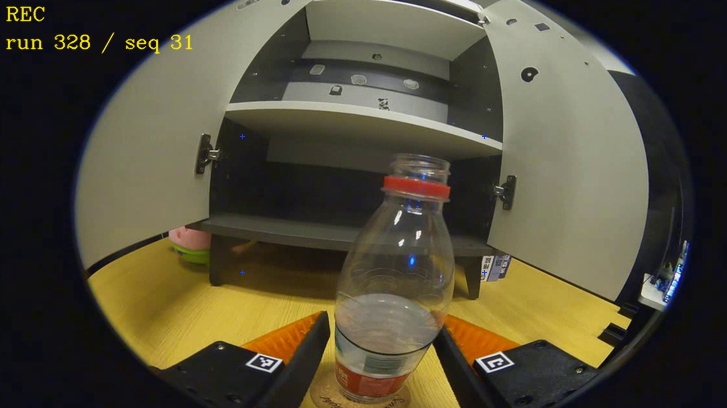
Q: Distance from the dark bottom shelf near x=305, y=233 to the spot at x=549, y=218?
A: about 13.8in
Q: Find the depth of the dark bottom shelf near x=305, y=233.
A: about 11.7in
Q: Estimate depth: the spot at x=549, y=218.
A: about 7.5in
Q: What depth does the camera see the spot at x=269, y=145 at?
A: about 18.9in
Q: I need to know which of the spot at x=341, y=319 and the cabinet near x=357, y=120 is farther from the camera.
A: the cabinet near x=357, y=120
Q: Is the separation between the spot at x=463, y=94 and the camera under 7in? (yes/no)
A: no
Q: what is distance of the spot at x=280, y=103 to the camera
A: about 9.7in
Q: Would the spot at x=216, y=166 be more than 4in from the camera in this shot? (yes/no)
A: yes
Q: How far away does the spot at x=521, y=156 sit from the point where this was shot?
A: about 9.8in
